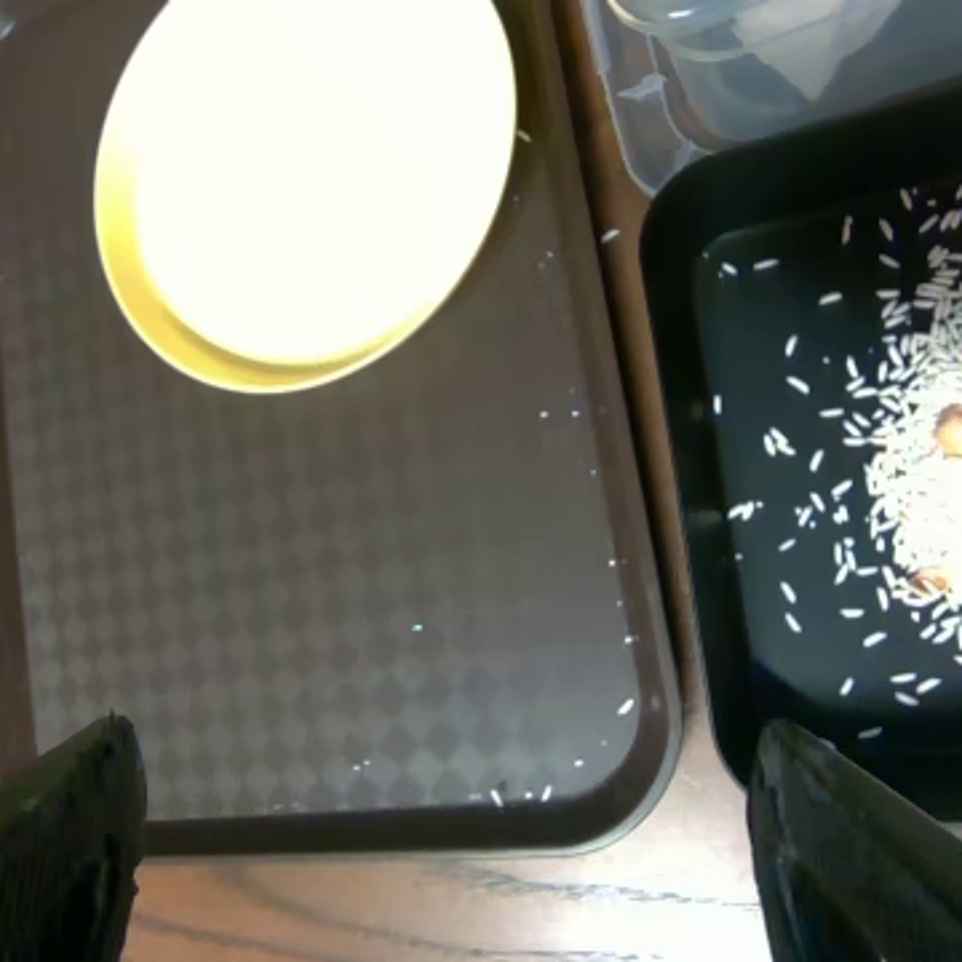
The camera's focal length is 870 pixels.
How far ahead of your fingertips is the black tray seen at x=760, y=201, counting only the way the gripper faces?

20.4 cm.

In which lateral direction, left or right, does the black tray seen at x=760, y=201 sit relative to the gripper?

Right.

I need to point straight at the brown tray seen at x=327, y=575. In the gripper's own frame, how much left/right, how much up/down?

Left 4.2 cm, then down 10.0 cm.

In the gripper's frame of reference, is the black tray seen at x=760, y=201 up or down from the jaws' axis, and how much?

Up 3.8 cm.

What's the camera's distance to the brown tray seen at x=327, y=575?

33.0 cm.

